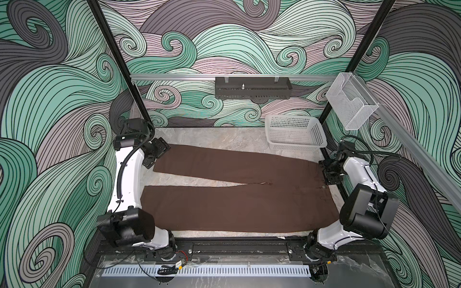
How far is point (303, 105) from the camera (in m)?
1.17
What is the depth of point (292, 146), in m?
1.05
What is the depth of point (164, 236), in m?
0.64
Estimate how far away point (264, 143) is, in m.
1.16
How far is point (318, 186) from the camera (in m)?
0.95
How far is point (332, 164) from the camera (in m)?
0.75
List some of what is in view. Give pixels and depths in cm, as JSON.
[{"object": "white plastic laundry basket", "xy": [283, 133], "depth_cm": 121.6}, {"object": "black base mounting rail", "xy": [296, 247], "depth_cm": 75.3}]
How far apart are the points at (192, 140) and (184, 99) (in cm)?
26.9
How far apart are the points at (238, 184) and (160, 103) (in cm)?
71.6
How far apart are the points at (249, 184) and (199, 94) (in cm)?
62.5
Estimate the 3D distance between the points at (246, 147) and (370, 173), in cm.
68.5
